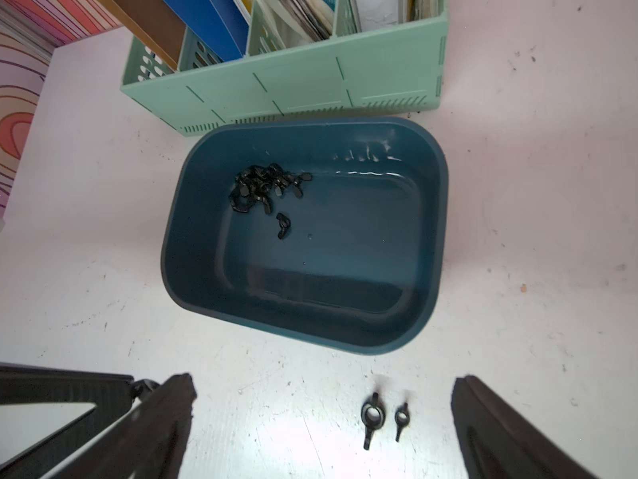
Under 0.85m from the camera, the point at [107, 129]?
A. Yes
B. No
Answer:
A
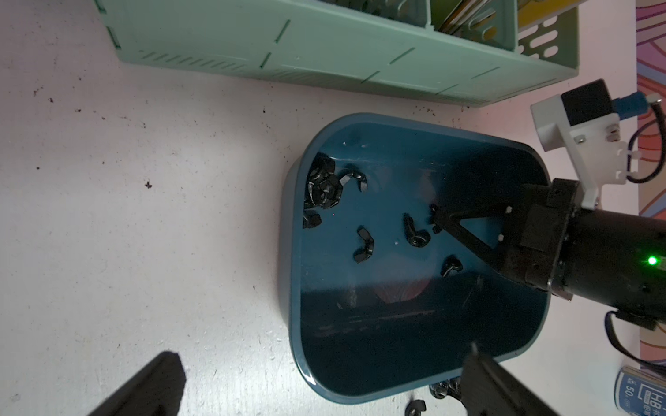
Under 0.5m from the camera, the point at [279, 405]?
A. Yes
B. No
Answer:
A
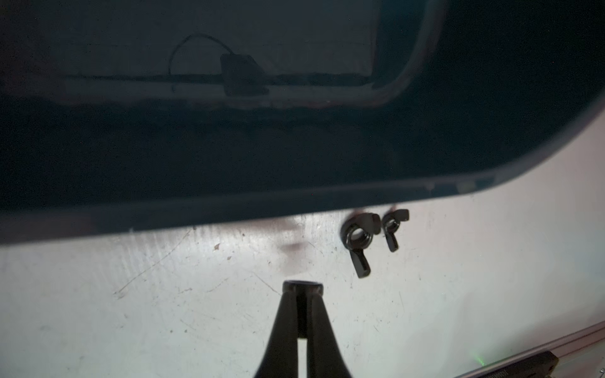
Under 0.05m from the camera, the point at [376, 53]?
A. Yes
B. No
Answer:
B
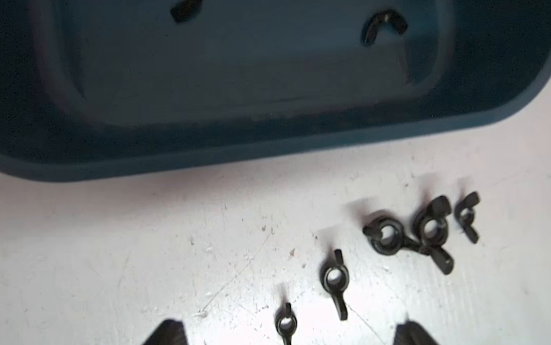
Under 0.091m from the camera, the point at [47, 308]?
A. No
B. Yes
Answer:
A
